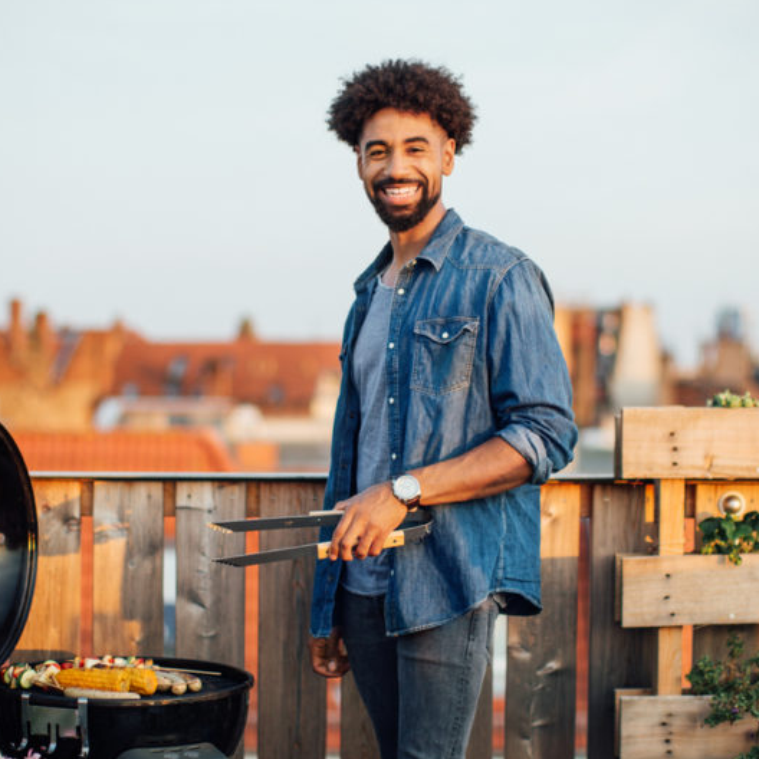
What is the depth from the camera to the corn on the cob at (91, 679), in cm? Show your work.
Opposite edges: (54, 679), (130, 680)
Actual span across the view ≈ 18.0 cm
Span in pixels = √((130 - 54)² + (680 - 679)²) = 76 px
Focal length ≈ 1040 px
Depth = focal length × actual span / span in pixels = 1040 × 18.0 / 76 = 246.3 cm
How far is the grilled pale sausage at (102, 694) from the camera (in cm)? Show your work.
Opposite edges: (64, 692), (141, 697)
Actual span across the view ≈ 17.6 cm
Span in pixels = √((141 - 64)² + (697 - 692)²) = 77 px
Depth = focal length × actual span / span in pixels = 1040 × 17.6 / 77 = 237.7 cm
